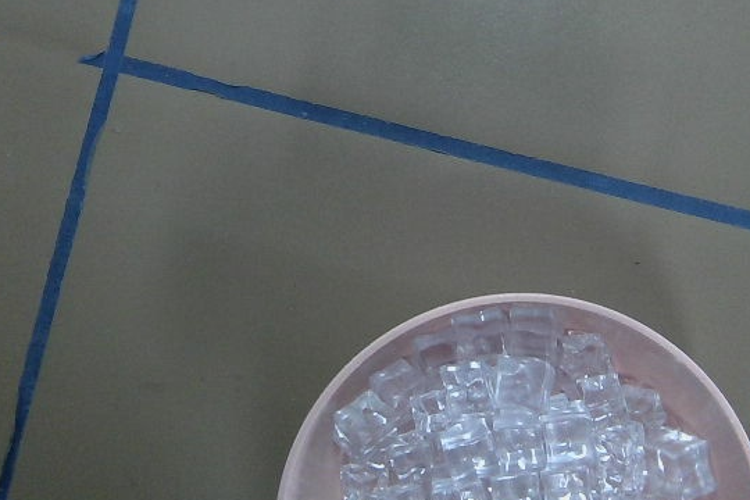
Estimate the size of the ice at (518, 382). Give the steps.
True size ≈ 2.7 cm
Edge pixels: (494, 381), (552, 385)
Size in pixels = √((552 - 494)² + (385 - 381)²) = 58 px
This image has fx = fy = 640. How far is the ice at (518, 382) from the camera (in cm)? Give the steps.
Depth = focal length · true size / size in pixels = 640 · 2.7 / 58 = 29.8 cm
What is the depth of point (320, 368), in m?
0.36
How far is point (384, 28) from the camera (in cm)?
36.3
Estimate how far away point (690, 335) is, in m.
0.36
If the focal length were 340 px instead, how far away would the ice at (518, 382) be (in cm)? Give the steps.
Depth = focal length · true size / size in pixels = 340 · 2.7 / 58 = 15.8 cm
